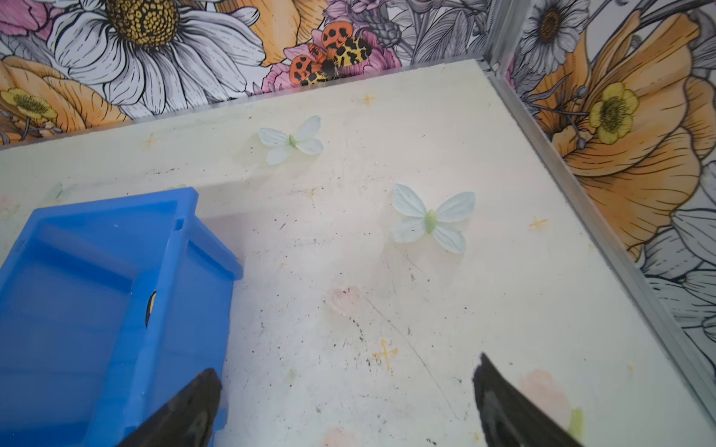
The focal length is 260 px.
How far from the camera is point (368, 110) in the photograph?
1.416 feet

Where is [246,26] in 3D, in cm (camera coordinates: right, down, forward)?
(-17.8, -29.1, 41.2)

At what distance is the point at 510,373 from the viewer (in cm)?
24.2

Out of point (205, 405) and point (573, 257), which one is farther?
point (573, 257)

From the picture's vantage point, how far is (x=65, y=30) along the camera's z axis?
1.218 ft

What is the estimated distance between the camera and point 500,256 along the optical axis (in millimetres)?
299

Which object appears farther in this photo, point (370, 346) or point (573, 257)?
point (573, 257)

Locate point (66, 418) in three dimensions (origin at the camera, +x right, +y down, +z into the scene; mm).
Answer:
(-260, 162, 211)

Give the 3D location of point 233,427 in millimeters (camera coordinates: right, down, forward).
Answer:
(-116, 179, 230)

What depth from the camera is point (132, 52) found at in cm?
40.8

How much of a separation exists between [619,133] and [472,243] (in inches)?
8.99

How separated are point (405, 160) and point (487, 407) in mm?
325

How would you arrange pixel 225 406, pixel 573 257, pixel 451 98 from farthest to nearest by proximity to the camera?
1. pixel 451 98
2. pixel 573 257
3. pixel 225 406

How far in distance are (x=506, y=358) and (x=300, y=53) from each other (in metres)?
0.514

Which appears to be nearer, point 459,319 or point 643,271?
point 459,319

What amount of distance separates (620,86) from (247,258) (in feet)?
1.608

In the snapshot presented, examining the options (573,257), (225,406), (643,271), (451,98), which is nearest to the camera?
(225,406)

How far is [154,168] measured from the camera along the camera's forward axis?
39.9 cm

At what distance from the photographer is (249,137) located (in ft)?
1.374

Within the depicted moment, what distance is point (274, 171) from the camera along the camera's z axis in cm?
38.0

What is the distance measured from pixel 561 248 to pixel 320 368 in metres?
0.291

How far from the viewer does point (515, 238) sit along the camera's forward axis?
308mm

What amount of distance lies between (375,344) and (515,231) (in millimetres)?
205
